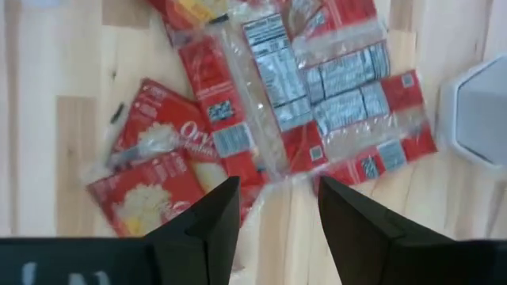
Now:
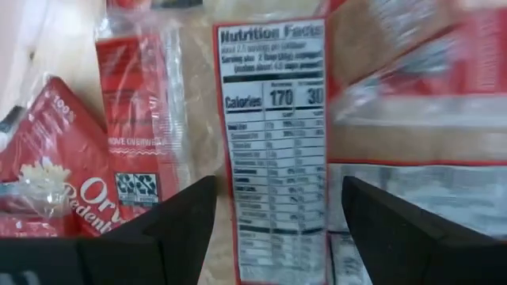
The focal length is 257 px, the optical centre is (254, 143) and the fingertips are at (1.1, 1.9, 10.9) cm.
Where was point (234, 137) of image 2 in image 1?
[261, 67]
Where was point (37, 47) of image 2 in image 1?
[117, 68]
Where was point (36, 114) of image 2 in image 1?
[141, 101]
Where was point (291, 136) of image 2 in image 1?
[282, 60]
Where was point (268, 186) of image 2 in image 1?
[280, 83]
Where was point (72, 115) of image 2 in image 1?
[164, 94]
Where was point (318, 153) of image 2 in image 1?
[293, 65]
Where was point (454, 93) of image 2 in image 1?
[332, 30]
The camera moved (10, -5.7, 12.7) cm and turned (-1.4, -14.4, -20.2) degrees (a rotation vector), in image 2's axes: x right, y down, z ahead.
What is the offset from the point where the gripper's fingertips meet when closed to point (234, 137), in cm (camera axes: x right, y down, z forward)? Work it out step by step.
Same point in image 1: (261, 67)
Lens distortion: small
With the camera's turn undone = (261, 67) rotated by (1.4, 14.4, 20.2) degrees = (356, 75)
Shift in x = 356 - 234 = 122 px
Pixels from centre = 356 - 254 = 102 px
Depth = (focal length * move right - pixels from centre * move ahead) / shift = (257 * 10 - 102 * 12.7) / 122 = (2570 - 1295.4) / 122 = 1274.6 / 122 = 10.4 cm
Right of the camera = (x - centre x) * depth / focal length = (234 - 254) * 10.4 / 257 = -0.8 cm
Down from the camera = (y - centre y) * depth / focal length = (137 - 143) * 10.4 / 257 = -0.2 cm
From the fingertips = (right, down, depth) - fingertips = (-0.8, -0.2, 10.4) - (1.1, 1.9, 10.9) = (-1.9, -2.1, -0.5) cm
Between the fingers? no
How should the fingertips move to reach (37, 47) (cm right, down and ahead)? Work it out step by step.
Same point in image 1: (117, 68)
Lens distortion: small
With the camera's turn undone = (117, 68) rotated by (1.4, 14.4, 20.2) degrees = (221, 39)
Shift in x = 221 - 37 = 184 px
Pixels from centre = 221 - 254 = -33 px
Depth = (focal length * move right - pixels from centre * move ahead) / shift = (257 * 10 - (-33) * 12.7) / 184 = (2570 - (-419.1)) / 184 = 2989.1 / 184 = 16.2 cm
Right of the camera = (x - centre x) * depth / focal length = (37 - 254) * 16.2 / 257 = -13.7 cm
Down from the camera = (y - centre y) * depth / focal length = (47 - 143) * 16.2 / 257 = -6.1 cm
From the fingertips = (right, down, depth) - fingertips = (-13.7, -6.1, 16.2) - (1.1, 1.9, 10.9) = (-14.8, -8.0, 5.3) cm
Between the fingers? no
